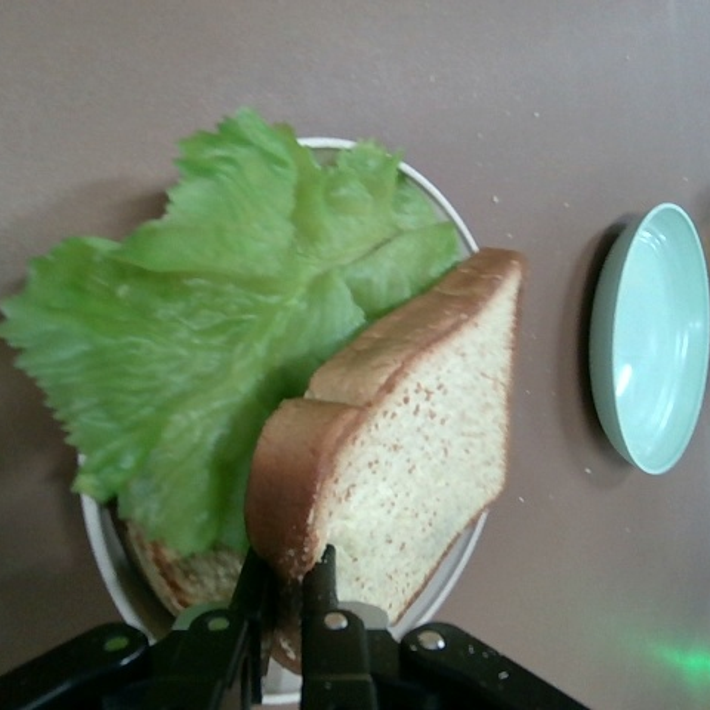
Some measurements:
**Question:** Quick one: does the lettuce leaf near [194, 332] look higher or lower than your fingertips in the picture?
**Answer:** higher

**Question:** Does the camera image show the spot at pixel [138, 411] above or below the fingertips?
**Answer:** above

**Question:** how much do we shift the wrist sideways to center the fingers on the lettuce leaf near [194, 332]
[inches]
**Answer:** 0.9 inches to the left

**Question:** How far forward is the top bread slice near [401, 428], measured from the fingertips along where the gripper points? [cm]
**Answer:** about 0.6 centimetres

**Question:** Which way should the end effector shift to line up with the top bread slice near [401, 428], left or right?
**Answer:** right

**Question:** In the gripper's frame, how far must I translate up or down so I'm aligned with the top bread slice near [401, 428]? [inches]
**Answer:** 1.7 inches up

